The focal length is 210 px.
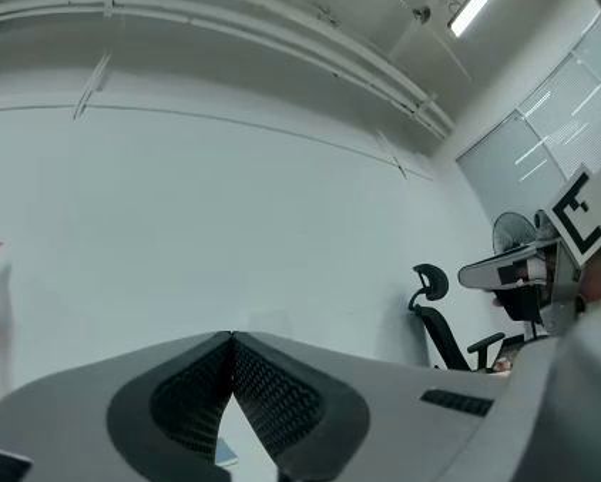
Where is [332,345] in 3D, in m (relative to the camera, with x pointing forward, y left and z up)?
(0.844, -0.140, -0.414)

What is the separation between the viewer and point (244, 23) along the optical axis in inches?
39.02

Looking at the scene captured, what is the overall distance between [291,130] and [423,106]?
203.6cm

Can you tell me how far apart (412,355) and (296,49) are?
7.027 ft

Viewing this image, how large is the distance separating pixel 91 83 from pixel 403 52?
3610 millimetres

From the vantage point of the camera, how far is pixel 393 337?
1.068 metres

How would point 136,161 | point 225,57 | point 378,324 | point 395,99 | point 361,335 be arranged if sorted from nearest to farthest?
point 136,161
point 361,335
point 378,324
point 225,57
point 395,99

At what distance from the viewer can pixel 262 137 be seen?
1153 mm

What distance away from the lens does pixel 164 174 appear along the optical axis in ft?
2.361

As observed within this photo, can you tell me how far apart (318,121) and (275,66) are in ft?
2.995

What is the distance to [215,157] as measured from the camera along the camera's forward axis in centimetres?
90.2

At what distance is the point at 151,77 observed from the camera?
93.0 cm

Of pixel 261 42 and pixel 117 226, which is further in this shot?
pixel 261 42

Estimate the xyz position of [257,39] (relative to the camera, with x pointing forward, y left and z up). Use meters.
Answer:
(1.111, 0.205, 1.384)

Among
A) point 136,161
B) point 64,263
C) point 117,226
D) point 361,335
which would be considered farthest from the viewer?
point 361,335

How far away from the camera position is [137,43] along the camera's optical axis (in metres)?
0.977

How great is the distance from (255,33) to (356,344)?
1.948 meters

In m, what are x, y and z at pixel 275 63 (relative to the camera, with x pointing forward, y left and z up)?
(1.840, 0.151, 1.846)

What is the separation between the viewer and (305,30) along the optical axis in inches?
49.28

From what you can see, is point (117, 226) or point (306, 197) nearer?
point (117, 226)

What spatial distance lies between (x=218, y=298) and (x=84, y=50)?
6.486 feet

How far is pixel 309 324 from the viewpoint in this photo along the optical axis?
0.826m

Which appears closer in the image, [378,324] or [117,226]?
[117,226]
